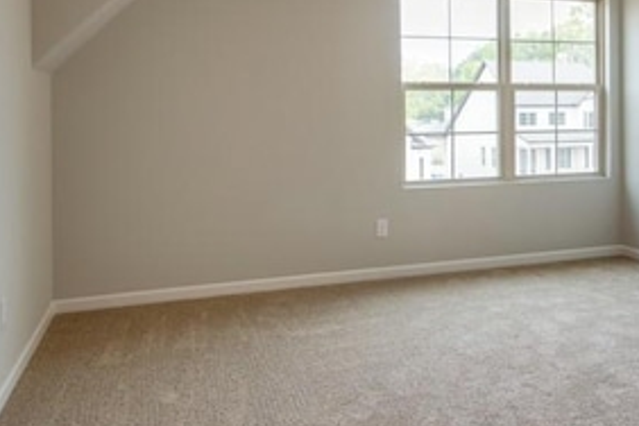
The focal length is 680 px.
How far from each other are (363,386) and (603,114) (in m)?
3.29

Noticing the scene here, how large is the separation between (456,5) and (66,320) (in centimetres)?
322

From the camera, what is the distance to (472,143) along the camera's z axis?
16.2ft

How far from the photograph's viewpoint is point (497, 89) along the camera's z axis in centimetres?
492

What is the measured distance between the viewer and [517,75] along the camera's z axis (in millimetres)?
4942

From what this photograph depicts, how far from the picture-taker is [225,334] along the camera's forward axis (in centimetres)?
384

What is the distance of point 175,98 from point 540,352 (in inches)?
103

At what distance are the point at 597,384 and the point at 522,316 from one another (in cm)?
97

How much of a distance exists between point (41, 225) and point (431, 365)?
2.24 m

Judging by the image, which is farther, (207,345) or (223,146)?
(223,146)

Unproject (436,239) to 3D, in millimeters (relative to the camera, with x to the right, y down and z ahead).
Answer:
(854, 177, 4881)

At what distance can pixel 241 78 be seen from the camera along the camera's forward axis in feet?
14.5

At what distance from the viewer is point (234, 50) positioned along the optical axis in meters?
4.39

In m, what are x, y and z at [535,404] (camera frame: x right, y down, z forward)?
(0.88, 0.76, 2.78)

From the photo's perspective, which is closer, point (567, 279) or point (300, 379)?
point (300, 379)

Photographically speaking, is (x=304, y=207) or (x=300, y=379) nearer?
(x=300, y=379)

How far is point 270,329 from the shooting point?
153 inches

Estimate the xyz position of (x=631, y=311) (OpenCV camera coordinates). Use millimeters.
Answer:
(1820, 576, 3844)

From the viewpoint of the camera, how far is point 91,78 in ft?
13.9

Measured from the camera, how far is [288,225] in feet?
15.2

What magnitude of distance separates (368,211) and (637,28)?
2.51 meters
